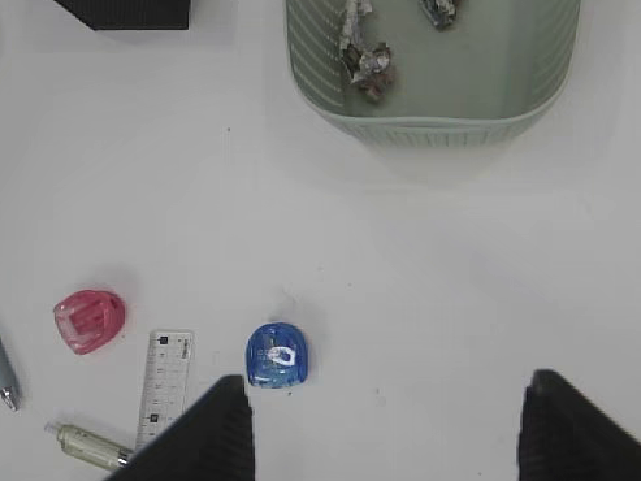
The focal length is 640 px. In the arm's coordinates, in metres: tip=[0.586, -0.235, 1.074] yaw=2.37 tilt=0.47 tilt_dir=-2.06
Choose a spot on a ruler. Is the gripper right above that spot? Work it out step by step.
Ruler: at (170, 346)
Going straight down, the gripper lands at: (438, 307)
Offset right in the image ~ -0.178 m
Offset up in the image ~ -0.025 m
Image right, in the arm's axes = (cos(yaw), sin(yaw)) = (cos(2.37), sin(2.37)) = (-0.717, 0.697)
Image up, in the arm's axes = (-sin(yaw), cos(yaw)) = (-0.697, -0.717)
Move = offset right * image right + offset up * image up = -0.178 * (-0.717, 0.697) + (-0.025) * (-0.697, -0.717) = (0.145, -0.106) m
Target = tip + move = (0.586, -0.235) + (0.145, -0.106) = (0.731, -0.341) m
Distance to move = sqrt(0.145**2 + (-0.106)**2) = 0.180 m
Lined up (within 0.02 m)? 0.180 >= 0.02, so no
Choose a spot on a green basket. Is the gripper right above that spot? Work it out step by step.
Green basket: at (477, 81)
Going straight down, the gripper lands at: (438, 307)
Offset right in the image ~ 0.026 m
Offset up in the image ~ 0.147 m
Image right, in the arm's axes = (cos(yaw), sin(yaw)) = (cos(2.37), sin(2.37)) = (-0.717, 0.697)
Image up, in the arm's axes = (-sin(yaw), cos(yaw)) = (-0.697, -0.717)
Move = offset right * image right + offset up * image up = 0.026 * (-0.717, 0.697) + 0.147 * (-0.697, -0.717) = (-0.121, -0.087) m
Target = tip + move = (0.586, -0.235) + (-0.121, -0.087) = (0.465, -0.322) m
Distance to move = sqrt((-0.121)**2 + (-0.087)**2) = 0.149 m
Lined up (within 0.02 m)? 0.149 >= 0.02, so no
